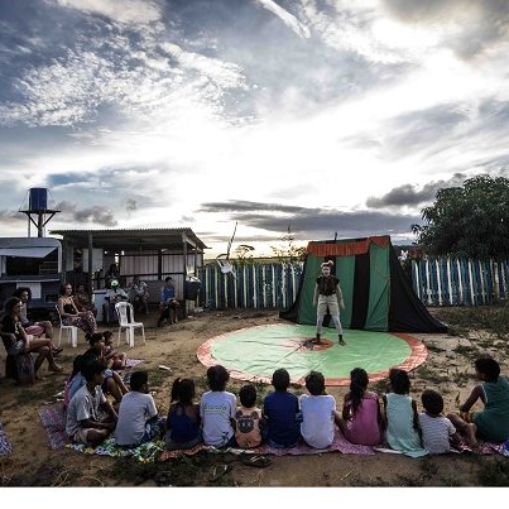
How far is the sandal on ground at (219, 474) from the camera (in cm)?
290.6
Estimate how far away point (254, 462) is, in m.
2.994
